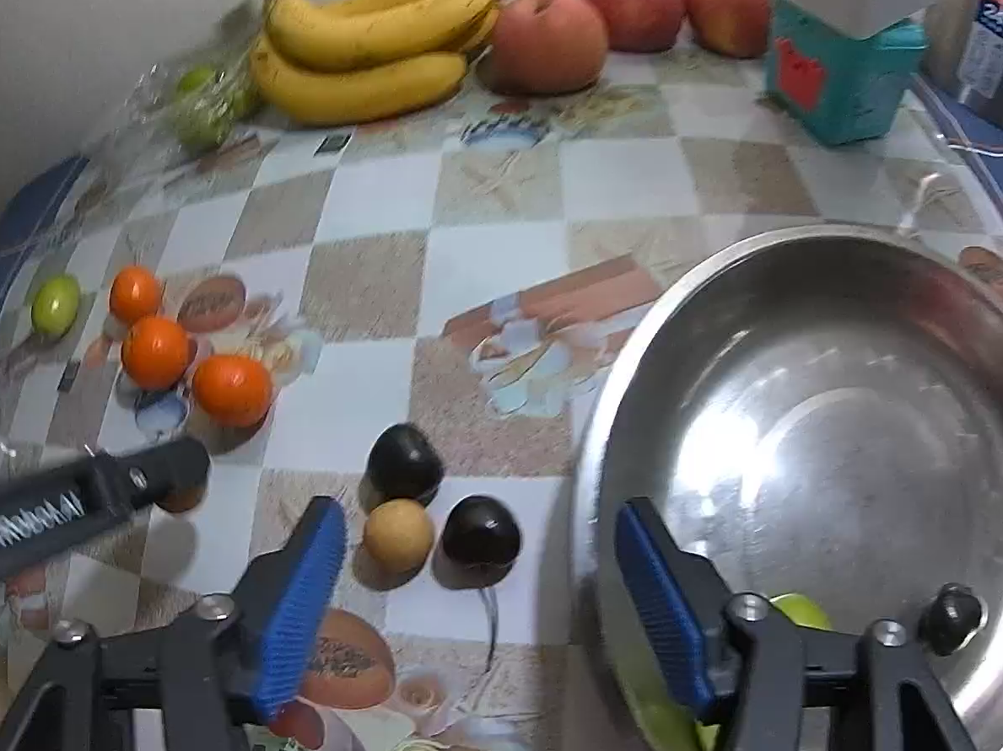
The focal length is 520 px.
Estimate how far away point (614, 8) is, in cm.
27.0
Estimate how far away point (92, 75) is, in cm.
39.2
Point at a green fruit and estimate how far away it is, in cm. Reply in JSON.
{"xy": [58, 297], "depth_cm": 28.0}
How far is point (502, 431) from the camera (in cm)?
19.7
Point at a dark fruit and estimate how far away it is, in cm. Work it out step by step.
Pixel: (405, 464)
Edges: (377, 439), (433, 495)
Size in pixels = sqrt((433 - 377)**2 + (495 - 439)**2) = 79 px
Physical size ~ 2.8 cm
Depth = focal length * physical size / size in pixels = 520 * 2.8 / 79 = 18.4 cm
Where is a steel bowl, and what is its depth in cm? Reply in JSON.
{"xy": [837, 419], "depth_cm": 16.8}
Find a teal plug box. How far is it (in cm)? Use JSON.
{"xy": [841, 84], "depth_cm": 19.3}
